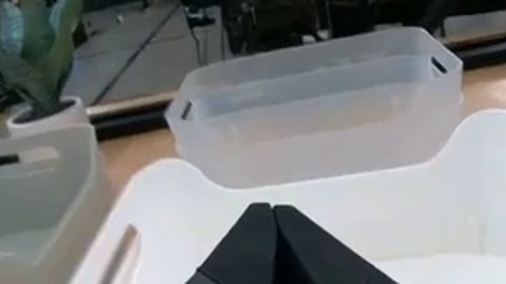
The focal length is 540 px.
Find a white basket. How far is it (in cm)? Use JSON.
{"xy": [321, 82], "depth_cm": 44.3}
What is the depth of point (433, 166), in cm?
27.3
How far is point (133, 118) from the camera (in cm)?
76.0
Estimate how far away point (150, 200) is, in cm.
27.0
